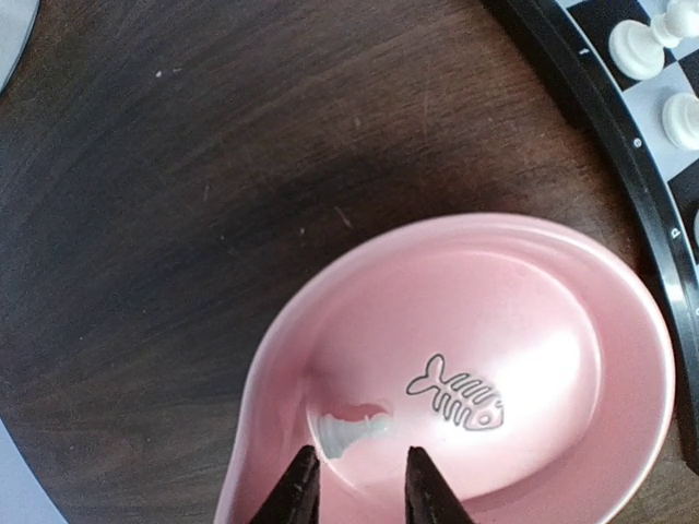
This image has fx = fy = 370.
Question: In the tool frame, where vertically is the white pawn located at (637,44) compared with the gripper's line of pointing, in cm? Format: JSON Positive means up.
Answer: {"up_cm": 11.8}

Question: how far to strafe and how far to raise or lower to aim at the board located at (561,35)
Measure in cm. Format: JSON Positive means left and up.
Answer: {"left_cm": -6.0, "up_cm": 11.8}

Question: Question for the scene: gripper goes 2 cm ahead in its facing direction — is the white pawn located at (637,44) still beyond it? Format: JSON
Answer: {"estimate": true}

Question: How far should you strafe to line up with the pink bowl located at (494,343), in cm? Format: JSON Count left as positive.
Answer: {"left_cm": -4.1}

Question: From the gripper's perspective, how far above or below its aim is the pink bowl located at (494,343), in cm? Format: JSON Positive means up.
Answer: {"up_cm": 2.1}

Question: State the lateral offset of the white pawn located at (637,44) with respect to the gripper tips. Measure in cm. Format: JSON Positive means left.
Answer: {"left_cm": -8.1}

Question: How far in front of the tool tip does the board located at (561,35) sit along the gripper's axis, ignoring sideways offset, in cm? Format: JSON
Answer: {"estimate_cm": 4.4}

